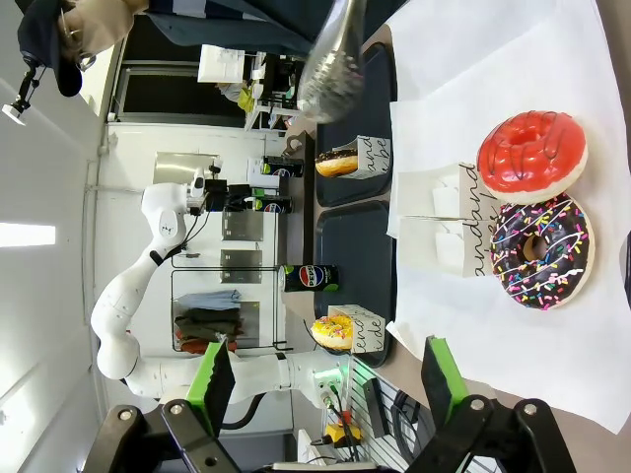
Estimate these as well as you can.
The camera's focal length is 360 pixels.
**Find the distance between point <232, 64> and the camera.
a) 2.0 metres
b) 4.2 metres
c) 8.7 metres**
a

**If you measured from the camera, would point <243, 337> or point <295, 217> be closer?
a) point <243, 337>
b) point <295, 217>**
b

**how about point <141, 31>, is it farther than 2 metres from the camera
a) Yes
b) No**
a

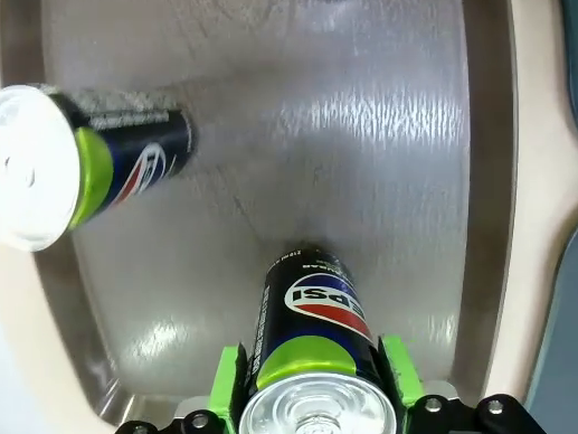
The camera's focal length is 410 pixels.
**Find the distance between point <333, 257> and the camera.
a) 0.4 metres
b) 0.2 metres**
b

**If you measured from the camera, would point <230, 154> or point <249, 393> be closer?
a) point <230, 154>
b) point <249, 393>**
b

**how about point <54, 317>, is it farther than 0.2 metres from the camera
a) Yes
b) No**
a

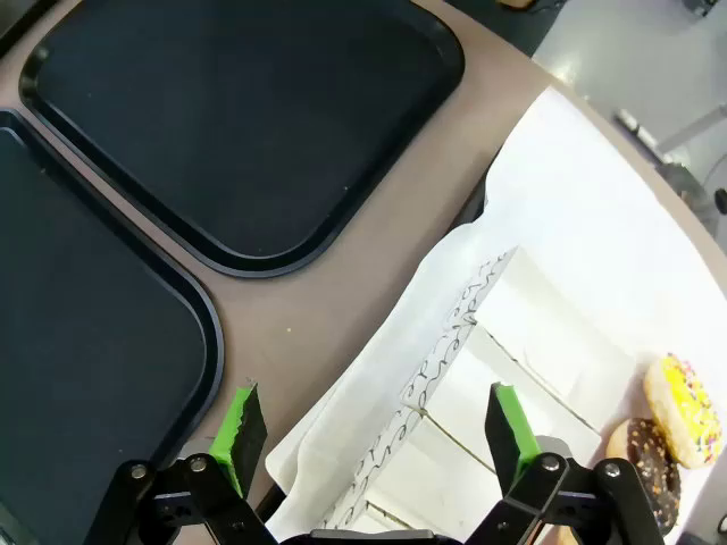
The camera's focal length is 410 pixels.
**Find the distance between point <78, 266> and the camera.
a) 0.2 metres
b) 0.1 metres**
a

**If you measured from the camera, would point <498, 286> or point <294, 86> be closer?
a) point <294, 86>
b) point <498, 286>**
b

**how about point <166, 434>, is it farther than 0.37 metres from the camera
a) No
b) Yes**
a

